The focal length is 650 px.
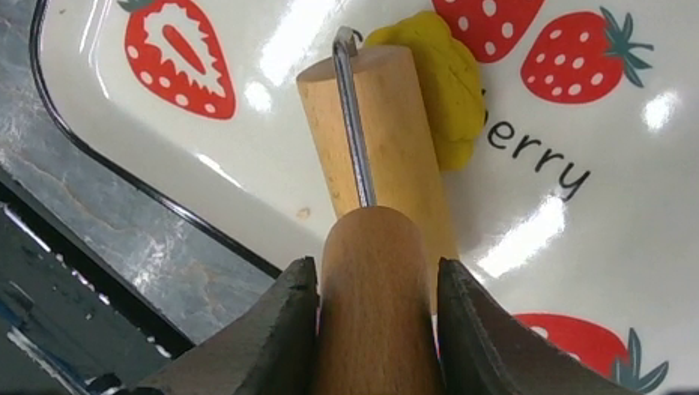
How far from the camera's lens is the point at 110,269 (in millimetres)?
344

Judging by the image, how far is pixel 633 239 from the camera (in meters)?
0.240

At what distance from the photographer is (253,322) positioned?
103mm

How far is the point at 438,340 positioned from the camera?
12.1 centimetres

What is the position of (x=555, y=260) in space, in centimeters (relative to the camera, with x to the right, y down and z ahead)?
(8.2, 2.5, 25.4)

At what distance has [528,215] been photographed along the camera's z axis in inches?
9.90

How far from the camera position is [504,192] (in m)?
0.252

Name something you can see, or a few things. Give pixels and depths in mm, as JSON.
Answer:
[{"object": "wooden roller", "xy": [376, 122], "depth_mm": 209}, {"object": "dough", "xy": [442, 77], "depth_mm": 226}]

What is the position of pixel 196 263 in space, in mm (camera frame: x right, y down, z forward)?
(-74, 32, 322)

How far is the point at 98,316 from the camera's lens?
357mm

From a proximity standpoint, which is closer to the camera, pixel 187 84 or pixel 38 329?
pixel 187 84

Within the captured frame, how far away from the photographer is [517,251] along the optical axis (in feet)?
0.847

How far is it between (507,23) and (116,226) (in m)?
0.215

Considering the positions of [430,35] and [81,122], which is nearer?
[430,35]

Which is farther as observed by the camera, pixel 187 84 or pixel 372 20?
pixel 187 84

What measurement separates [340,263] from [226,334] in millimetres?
48

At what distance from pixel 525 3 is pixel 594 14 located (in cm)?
2.4

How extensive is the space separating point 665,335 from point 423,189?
0.117m
